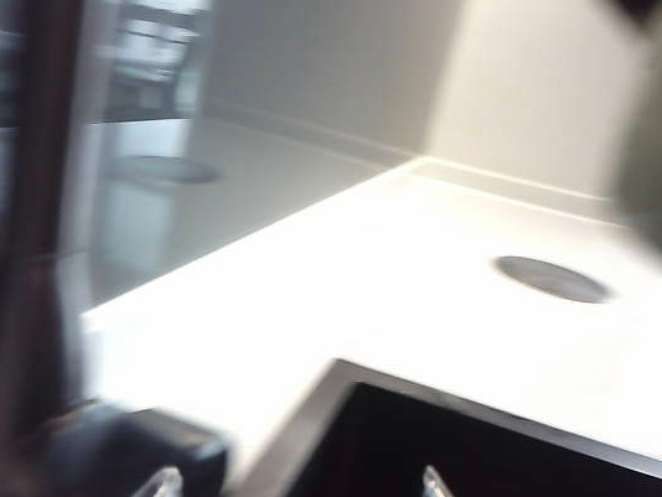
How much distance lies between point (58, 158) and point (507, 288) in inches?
24.60

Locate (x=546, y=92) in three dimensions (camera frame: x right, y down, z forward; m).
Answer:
(0.454, -0.330, 1.186)

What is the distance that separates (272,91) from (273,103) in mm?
13

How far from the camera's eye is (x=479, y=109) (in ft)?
4.06

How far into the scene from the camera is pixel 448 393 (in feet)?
1.36

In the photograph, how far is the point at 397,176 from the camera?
42.97 inches

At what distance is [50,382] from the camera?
0.19 m

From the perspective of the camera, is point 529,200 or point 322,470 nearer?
point 322,470

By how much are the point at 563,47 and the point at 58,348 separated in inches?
47.57

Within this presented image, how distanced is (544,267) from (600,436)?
17.10 inches

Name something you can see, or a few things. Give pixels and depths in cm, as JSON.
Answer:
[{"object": "basin", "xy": [481, 490], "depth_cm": 39.4}, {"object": "white countertop", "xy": [444, 290], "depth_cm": 65.7}]

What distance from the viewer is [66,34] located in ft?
0.52

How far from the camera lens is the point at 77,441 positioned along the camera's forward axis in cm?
18.4

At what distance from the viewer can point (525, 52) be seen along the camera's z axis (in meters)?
1.18

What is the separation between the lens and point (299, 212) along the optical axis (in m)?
0.66

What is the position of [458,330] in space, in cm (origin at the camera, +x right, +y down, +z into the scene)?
(12.6, 8.1, 55.2)

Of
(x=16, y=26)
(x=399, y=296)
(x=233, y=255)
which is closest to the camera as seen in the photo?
(x=16, y=26)

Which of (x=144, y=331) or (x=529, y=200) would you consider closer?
(x=144, y=331)
